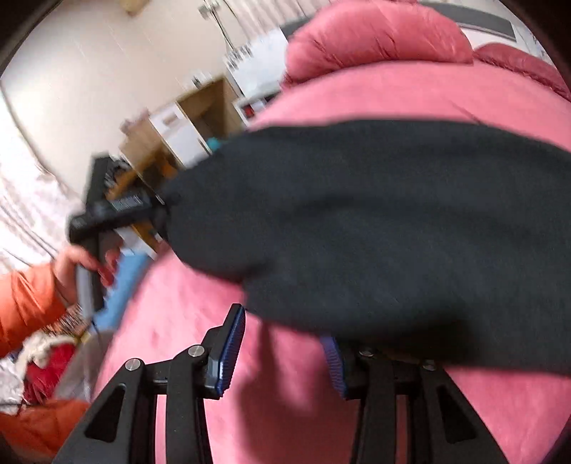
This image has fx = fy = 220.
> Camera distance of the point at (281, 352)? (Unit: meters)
Close to 0.113 metres.
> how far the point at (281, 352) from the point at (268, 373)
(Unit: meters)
About 0.014 metres.
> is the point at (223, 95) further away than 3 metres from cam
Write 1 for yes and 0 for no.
0
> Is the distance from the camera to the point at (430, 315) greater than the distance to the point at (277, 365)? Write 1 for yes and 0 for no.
0
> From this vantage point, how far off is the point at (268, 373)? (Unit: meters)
0.108 metres.
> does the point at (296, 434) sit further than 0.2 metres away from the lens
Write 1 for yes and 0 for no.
0
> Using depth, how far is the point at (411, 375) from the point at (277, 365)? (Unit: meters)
Somewhere around 0.072 metres.
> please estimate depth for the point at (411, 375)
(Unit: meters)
Roughly 0.062 metres.
